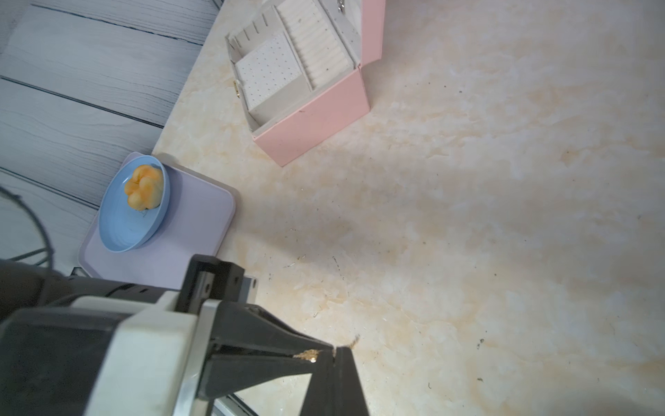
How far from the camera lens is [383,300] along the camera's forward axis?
0.293 meters

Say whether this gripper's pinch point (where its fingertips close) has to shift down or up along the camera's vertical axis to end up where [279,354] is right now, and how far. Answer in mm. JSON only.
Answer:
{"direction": "down", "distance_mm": 28}

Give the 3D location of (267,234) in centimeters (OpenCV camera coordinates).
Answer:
(-10.0, 2.0, 37.8)

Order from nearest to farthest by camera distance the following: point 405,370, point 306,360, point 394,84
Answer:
point 306,360, point 405,370, point 394,84

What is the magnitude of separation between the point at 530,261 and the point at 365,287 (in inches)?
7.20

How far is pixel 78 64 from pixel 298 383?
2.628ft

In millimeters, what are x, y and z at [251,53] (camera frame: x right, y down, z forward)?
(-129, -260, 385)

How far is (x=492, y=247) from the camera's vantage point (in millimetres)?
266

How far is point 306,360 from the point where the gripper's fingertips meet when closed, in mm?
63

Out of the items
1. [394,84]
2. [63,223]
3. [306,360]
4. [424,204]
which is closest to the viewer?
[306,360]

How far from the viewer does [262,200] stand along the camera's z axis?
0.398 meters

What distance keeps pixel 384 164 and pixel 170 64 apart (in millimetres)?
590

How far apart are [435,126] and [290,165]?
0.749 feet

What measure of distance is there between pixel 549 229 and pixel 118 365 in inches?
13.94

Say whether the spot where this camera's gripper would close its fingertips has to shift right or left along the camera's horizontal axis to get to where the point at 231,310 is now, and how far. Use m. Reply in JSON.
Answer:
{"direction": "left", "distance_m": 0.060}

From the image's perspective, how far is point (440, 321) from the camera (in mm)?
267

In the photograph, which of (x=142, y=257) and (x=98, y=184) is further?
(x=98, y=184)

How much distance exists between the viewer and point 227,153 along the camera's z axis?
45.6cm

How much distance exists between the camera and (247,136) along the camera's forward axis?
447 millimetres

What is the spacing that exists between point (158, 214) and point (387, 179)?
42.5 cm

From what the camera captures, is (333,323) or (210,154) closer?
(333,323)

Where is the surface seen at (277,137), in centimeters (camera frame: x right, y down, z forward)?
(-7.6, -11.4, 34.1)

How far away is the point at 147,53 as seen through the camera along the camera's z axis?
549mm

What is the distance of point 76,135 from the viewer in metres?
0.545

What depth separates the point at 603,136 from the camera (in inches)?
9.99

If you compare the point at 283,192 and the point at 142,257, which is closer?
the point at 283,192

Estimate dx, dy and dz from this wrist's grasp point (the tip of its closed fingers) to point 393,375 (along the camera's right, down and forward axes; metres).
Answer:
(0.074, 0.117, 0.176)
